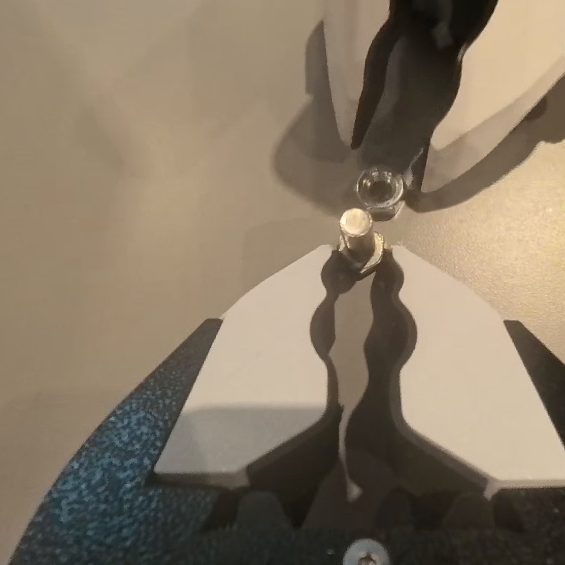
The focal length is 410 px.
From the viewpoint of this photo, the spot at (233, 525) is 2.6 inches away.
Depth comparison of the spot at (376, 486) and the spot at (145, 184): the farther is the spot at (145, 184).
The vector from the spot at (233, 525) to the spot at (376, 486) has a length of 3.2 inches.
